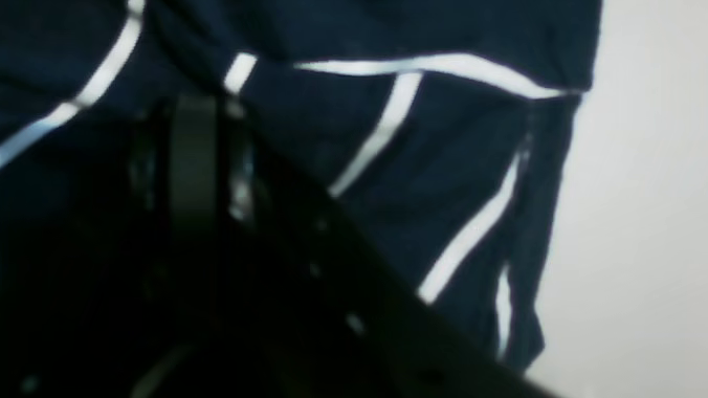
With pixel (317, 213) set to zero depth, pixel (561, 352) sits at sixty-nine millimetres.
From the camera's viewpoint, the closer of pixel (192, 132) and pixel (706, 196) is pixel (192, 132).
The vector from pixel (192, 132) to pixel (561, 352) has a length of one hundred nine millimetres.
